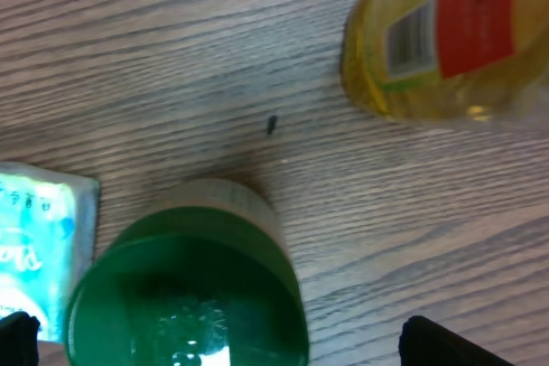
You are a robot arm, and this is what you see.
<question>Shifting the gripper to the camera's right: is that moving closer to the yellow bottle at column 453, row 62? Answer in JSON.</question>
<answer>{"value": "yes"}</answer>
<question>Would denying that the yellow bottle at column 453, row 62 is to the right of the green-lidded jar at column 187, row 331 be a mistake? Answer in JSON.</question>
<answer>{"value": "yes"}</answer>
